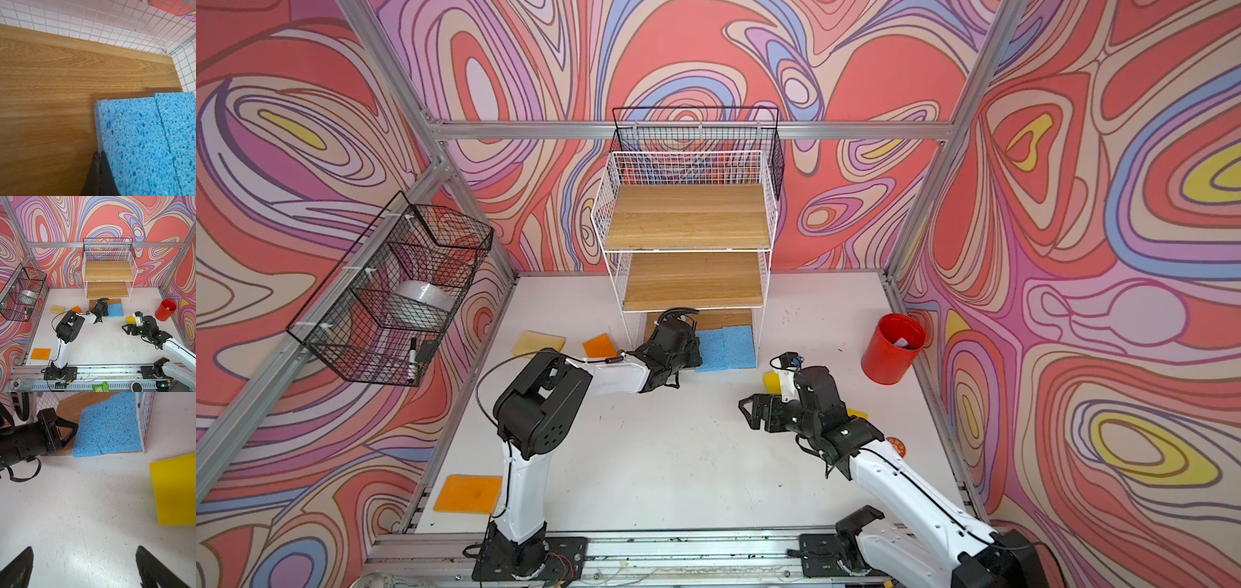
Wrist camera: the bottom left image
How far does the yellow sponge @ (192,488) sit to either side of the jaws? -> Right: 13.5 centimeters
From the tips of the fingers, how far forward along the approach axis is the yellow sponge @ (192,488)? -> Roughly 5.7 centimeters
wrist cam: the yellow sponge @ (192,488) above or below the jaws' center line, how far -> Up: 2.8 centimeters
